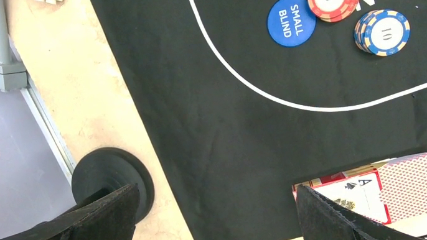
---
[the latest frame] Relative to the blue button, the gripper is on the left.
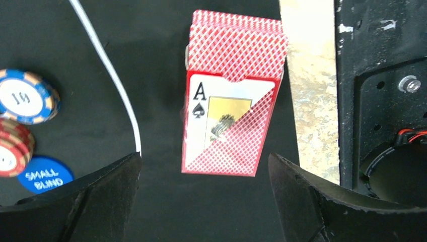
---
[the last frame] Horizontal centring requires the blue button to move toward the right.
